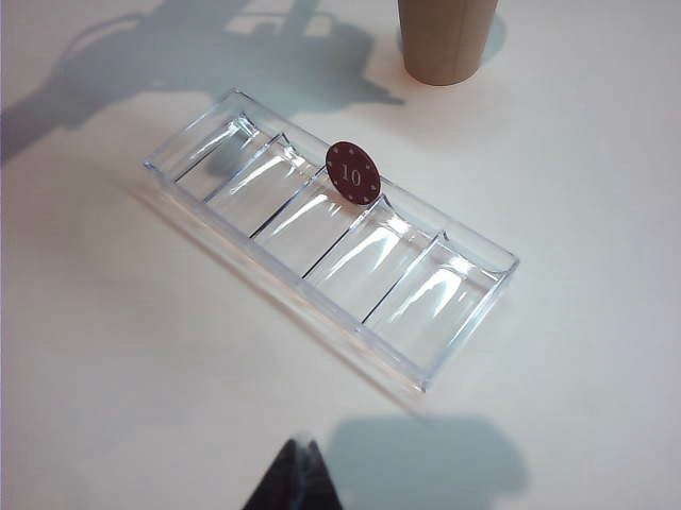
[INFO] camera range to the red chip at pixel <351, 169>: 0.265 metres
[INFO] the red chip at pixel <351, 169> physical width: 0.038 metres
